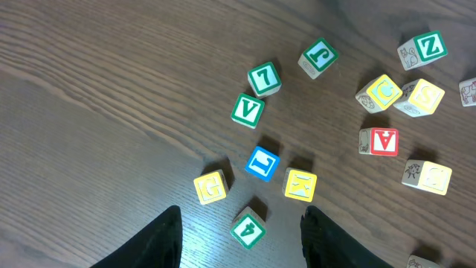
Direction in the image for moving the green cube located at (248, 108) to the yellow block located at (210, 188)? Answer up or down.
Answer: down
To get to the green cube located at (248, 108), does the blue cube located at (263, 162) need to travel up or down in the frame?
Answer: up
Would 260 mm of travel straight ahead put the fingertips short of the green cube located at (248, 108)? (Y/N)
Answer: N
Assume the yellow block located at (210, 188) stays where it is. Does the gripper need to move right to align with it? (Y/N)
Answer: N
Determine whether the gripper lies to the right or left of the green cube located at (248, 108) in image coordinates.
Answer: left
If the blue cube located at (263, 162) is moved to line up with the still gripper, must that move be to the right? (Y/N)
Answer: N
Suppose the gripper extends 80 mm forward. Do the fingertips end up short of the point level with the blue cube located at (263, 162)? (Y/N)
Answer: Y
